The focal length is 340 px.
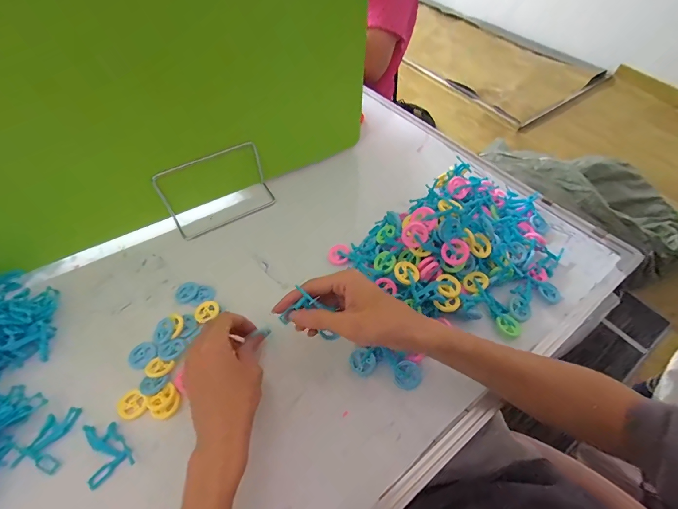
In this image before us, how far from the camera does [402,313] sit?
0.32 metres

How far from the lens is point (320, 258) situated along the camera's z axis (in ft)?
1.56

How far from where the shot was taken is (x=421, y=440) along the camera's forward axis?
34.8 cm

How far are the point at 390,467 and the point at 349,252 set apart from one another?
0.25 metres

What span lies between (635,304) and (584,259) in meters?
0.76

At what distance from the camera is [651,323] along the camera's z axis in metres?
0.98

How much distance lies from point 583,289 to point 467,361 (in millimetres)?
231

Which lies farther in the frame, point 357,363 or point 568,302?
point 568,302

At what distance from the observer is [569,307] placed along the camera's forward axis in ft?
1.39

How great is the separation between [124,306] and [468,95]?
5.340ft

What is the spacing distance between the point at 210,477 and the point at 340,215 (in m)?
0.36

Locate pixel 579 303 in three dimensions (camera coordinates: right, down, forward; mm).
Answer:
(299, 61, 425)

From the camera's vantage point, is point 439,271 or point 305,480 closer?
point 305,480

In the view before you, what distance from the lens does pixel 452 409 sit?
14.12 inches

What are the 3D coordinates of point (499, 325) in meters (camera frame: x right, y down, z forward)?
(0.189, 0.084, 0.403)

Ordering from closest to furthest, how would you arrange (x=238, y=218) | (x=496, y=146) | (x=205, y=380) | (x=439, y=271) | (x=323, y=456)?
(x=205, y=380) → (x=323, y=456) → (x=439, y=271) → (x=238, y=218) → (x=496, y=146)

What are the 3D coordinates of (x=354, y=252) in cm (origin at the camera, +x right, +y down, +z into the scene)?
(2.1, -0.2, 46.4)

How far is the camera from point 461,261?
0.39 meters

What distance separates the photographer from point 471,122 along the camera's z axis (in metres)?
1.47

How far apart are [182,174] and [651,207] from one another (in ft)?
4.36

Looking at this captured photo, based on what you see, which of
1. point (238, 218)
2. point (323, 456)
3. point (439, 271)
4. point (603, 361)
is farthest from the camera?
point (603, 361)

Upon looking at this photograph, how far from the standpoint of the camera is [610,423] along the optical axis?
0.958ft

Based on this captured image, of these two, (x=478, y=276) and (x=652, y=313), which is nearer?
(x=478, y=276)
